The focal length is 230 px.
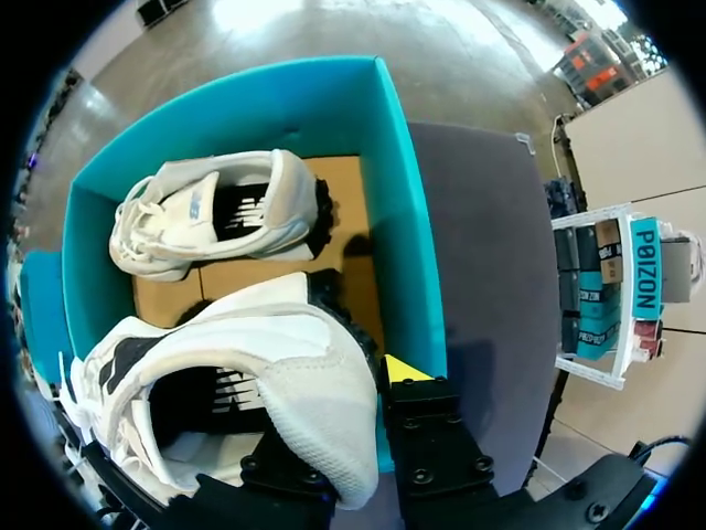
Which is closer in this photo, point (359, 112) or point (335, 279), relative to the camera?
point (359, 112)

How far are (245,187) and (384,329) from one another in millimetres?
209

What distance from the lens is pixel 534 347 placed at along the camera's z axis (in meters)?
0.29

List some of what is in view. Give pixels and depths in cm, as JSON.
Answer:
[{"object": "box", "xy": [403, 200], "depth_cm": 13.4}]

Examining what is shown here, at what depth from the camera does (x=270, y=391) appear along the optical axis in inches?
2.56

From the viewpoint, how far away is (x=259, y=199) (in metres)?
0.19

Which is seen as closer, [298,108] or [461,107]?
[298,108]

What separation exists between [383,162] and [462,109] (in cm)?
146.8

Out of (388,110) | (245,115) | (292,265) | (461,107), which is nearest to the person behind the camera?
(388,110)

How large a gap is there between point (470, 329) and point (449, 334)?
3.2cm

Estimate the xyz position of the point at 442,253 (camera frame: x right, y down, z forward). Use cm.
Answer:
(9.1, -2.2, 27.2)

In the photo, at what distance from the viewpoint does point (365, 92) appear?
0.14 meters

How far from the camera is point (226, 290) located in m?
0.23

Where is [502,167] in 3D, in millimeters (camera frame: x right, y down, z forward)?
(208, -161, 290)

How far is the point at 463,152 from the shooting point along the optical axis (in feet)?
0.92

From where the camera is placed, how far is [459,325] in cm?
27.3

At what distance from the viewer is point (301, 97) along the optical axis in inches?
5.70

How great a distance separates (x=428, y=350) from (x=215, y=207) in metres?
0.22
